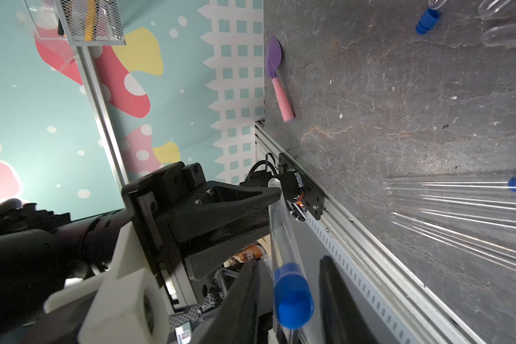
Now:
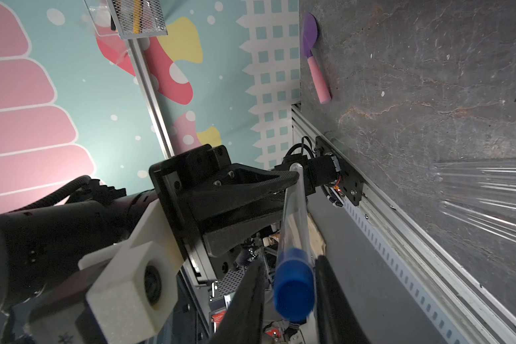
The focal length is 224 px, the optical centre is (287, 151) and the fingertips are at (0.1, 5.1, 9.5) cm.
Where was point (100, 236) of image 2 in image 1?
[49, 271]
